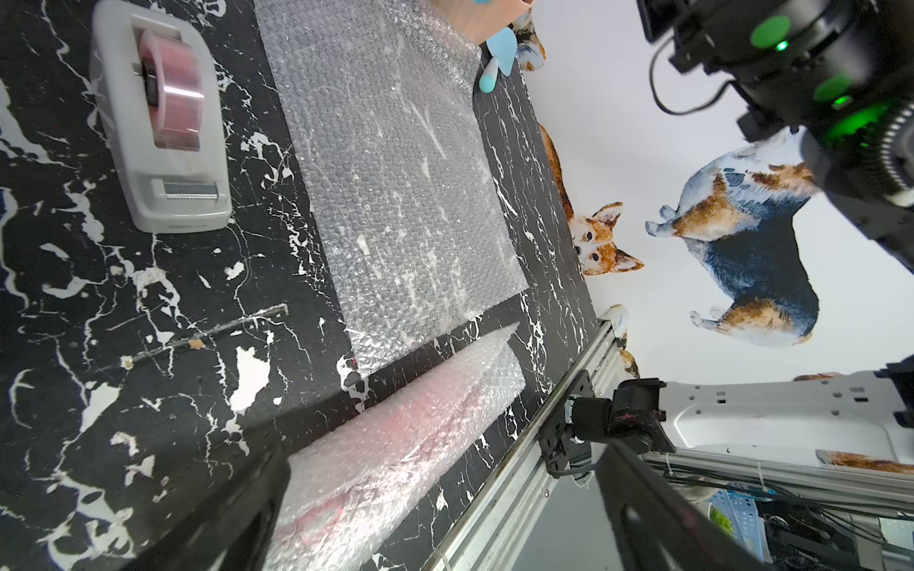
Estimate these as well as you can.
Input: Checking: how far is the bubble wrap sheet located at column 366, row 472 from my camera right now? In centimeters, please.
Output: 22 cm
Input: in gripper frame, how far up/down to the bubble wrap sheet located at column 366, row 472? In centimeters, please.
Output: down by 12 cm
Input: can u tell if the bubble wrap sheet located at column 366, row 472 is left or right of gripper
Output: left
